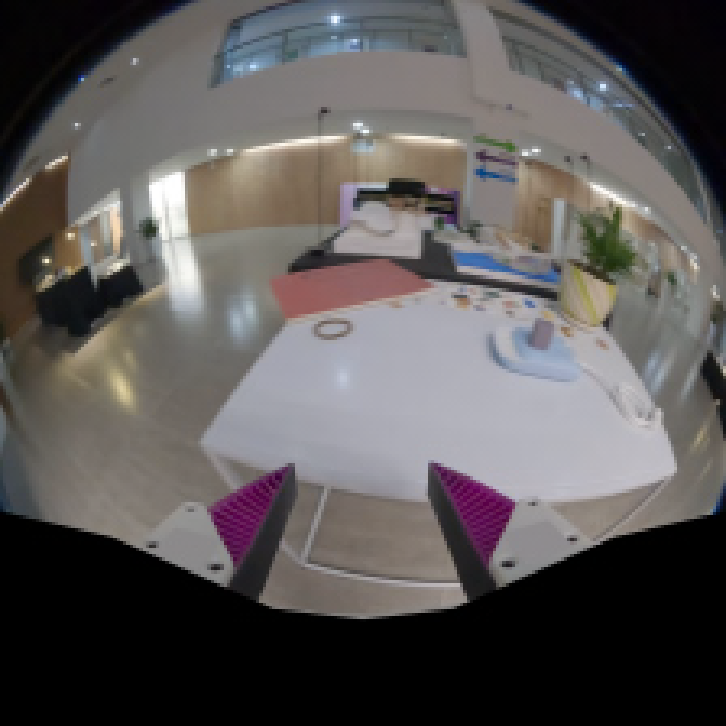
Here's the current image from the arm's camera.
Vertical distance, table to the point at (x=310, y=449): 0 centimetres
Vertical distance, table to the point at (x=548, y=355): 4 centimetres
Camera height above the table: 27 centimetres
